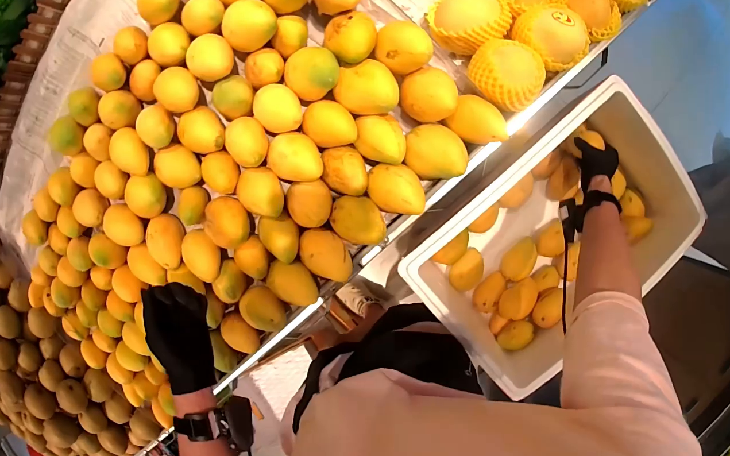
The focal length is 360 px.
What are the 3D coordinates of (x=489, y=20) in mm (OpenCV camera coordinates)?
(150, -258, 367)

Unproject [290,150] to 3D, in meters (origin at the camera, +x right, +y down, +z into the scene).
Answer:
(-0.092, -0.094, 0.420)

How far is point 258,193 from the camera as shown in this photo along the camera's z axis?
447mm

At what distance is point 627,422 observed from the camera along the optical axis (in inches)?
6.48

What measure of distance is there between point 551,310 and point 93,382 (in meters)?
1.05

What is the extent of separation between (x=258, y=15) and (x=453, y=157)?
0.29m

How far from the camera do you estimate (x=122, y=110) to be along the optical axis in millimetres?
408

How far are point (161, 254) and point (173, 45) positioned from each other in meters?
0.30

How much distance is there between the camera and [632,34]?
1033 millimetres

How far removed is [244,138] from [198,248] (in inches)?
7.12

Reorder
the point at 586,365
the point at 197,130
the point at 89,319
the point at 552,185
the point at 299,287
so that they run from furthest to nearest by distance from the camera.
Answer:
1. the point at 552,185
2. the point at 89,319
3. the point at 299,287
4. the point at 197,130
5. the point at 586,365

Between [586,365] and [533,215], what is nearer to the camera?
[586,365]

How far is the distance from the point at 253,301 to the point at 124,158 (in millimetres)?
299

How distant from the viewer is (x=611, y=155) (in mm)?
554

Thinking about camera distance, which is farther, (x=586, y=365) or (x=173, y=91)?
(x=173, y=91)

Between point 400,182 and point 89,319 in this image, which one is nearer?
point 400,182

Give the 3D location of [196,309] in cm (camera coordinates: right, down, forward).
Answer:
(-20.2, 9.7, 38.4)

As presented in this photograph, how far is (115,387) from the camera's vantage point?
0.63m

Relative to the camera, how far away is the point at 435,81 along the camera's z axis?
1.248 feet

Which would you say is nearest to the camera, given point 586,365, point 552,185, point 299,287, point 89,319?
point 586,365

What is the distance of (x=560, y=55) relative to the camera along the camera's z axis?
36.5cm

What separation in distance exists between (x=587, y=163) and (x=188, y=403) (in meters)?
0.73

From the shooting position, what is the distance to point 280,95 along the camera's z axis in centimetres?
41.5
